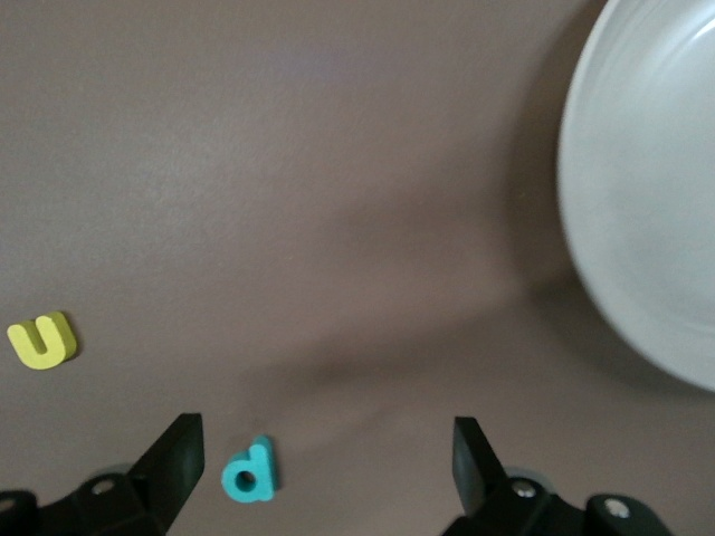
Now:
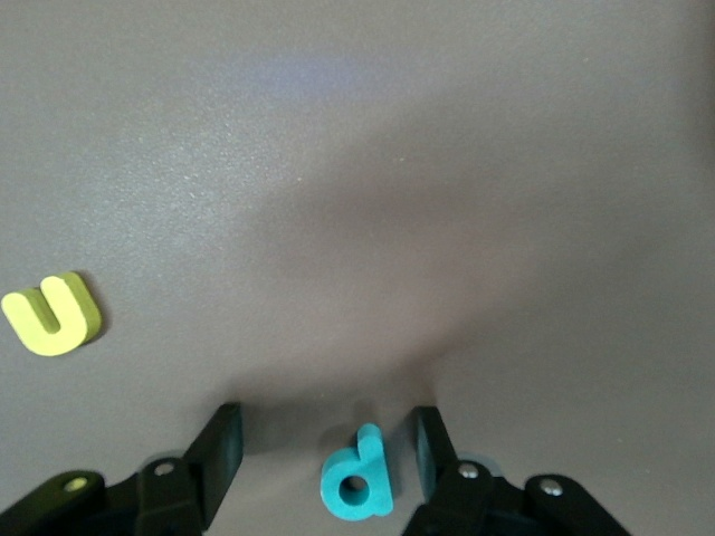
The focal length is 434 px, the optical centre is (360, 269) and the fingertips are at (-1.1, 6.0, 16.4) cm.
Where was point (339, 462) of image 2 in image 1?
[235, 461]
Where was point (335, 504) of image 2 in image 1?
[232, 490]
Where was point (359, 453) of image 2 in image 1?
[250, 455]
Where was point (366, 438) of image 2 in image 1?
[256, 445]
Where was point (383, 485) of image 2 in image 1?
[267, 478]
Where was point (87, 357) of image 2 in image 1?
[65, 371]
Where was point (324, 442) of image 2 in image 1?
[229, 446]
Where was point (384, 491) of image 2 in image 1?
[267, 483]
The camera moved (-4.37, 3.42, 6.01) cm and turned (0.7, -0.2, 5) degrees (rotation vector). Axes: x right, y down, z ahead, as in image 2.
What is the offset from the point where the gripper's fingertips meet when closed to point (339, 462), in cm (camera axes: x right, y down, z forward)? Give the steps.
Match in image 1: (235, 461)
Lens distortion: small
With the camera's turn undone = (235, 461) rotated by (-0.7, 0.2, -5) degrees = (253, 477)
Parallax in x = 253 - 339 = -86 px
Pixels from centre = 253 - 360 = -107 px
Depth = (focal length · move right - pixels from centre · move ahead) / parallax = (434 · (-4.37) - (-107) · 6.01) / (-86) = (-1896.58 - (-643.07)) / (-86) = -1253.51 / (-86) = 14.6 cm
Right of the camera = (x - centre x) · depth / focal length = (339 - 360) · 14.6 / 434 = -0.7 cm
Down from the camera = (y - centre y) · depth / focal length = (462 - 269) · 14.6 / 434 = 6.5 cm
From the fingertips = (right, down, depth) - fingertips = (-0.7, 6.5, 14.6) - (-1.1, 6.0, 16.4) = (0.4, 0.5, -1.8) cm
Between the fingers? yes
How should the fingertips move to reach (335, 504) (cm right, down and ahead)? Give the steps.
Match in image 1: (232, 490)
Lens distortion: small
With the camera's turn undone = (232, 490) rotated by (-0.7, 0.2, -5) degrees = (253, 507)
Parallax in x = 253 - 335 = -82 px
Pixels from centre = 253 - 360 = -107 px
Depth = (focal length · move right - pixels from centre · move ahead) / parallax = (434 · (-4.37) - (-107) · 6.01) / (-82) = (-1896.58 - (-643.07)) / (-82) = -1253.51 / (-82) = 15.3 cm
Right of the camera = (x - centre x) · depth / focal length = (335 - 360) · 15.3 / 434 = -0.9 cm
Down from the camera = (y - centre y) · depth / focal length = (504 - 269) · 15.3 / 434 = 8.3 cm
From the fingertips = (right, down, depth) - fingertips = (-0.9, 8.3, 15.3) - (-1.1, 6.0, 16.4) = (0.2, 2.3, -1.1) cm
Between the fingers? no
